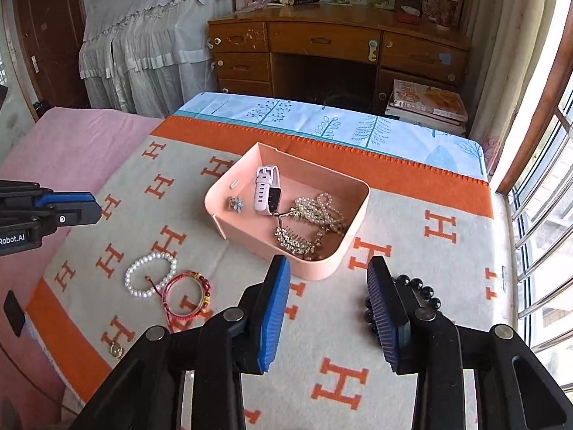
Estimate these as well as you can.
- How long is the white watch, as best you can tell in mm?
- 57 millimeters
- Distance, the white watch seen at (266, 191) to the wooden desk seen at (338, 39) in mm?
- 901 millimeters
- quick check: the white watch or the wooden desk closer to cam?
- the white watch
